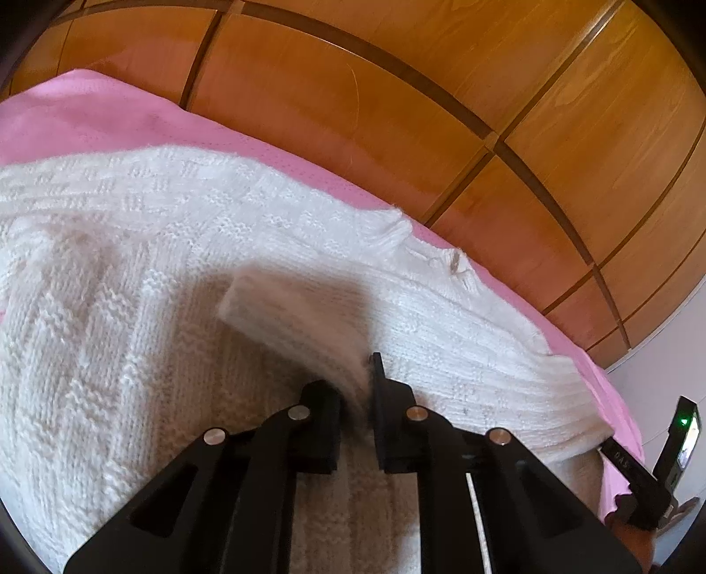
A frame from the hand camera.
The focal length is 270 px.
depth reading for the spot at pixel [237, 337] (inches) = 4
line length the spot at pixel [352, 449] to the spot at pixel [355, 137] (inches) = 10
estimated depth of the spot at pixel [479, 154] (inches) = 9
measured depth of the spot at pixel [229, 144] (inches) = 8
distance from camera to the spot at pixel [419, 428] (inches) = 3
